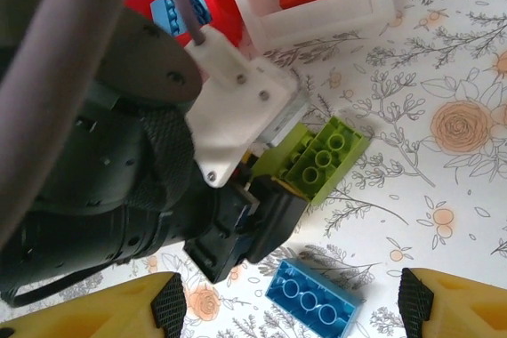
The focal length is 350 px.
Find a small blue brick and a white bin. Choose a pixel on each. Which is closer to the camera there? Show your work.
Small blue brick: pixel (303, 292), depth: about 25.1 cm
White bin: pixel (273, 27), depth: about 29.0 cm
Comparison: 25.1 < 29.0
Closer to the camera: small blue brick
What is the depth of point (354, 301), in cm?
24.1
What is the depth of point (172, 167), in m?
0.127
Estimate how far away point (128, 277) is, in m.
0.357
